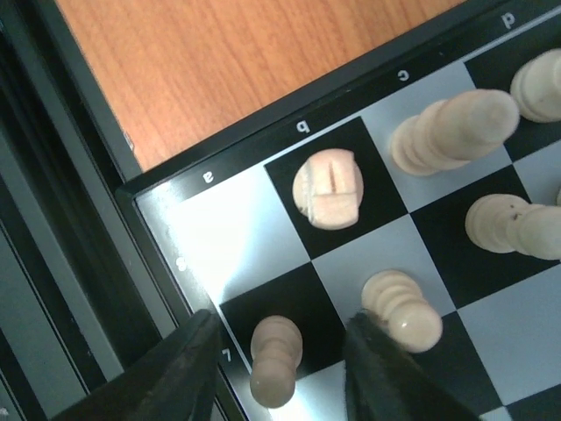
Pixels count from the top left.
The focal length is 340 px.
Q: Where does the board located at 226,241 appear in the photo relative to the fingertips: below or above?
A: above
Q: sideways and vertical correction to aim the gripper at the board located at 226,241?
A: left: 1.8 cm; up: 1.8 cm
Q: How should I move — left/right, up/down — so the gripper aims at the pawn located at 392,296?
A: right: 2.6 cm; up: 1.7 cm
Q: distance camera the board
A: about 10.4 cm
